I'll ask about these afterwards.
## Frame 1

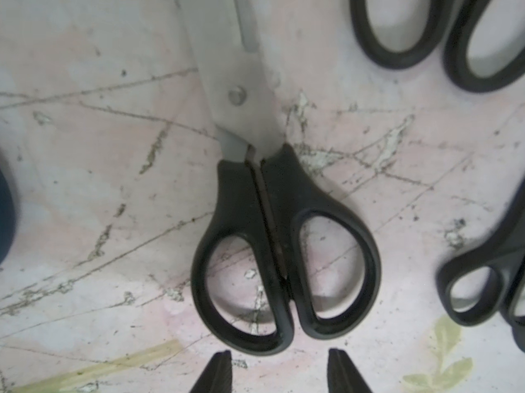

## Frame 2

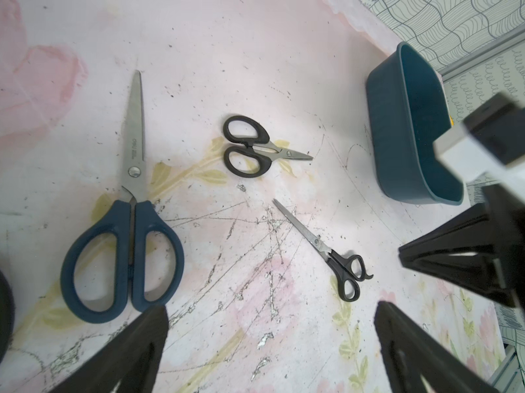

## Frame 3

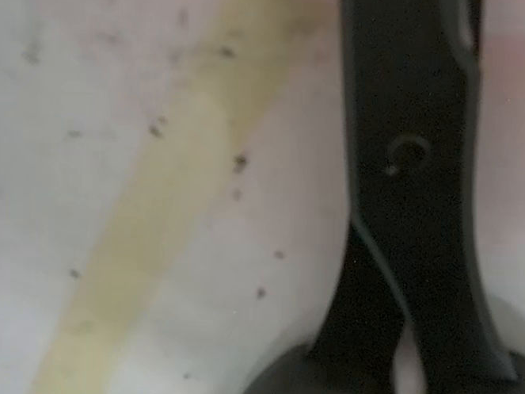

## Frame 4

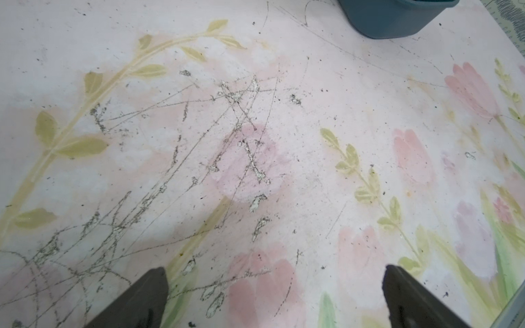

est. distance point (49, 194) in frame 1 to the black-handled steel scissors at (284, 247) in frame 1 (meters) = 0.077
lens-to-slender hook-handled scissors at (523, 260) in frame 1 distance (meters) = 0.099
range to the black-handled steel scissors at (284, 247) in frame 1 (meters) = 0.092
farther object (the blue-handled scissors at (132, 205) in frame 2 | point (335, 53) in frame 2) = point (335, 53) in frame 2
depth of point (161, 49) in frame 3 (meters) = 0.070
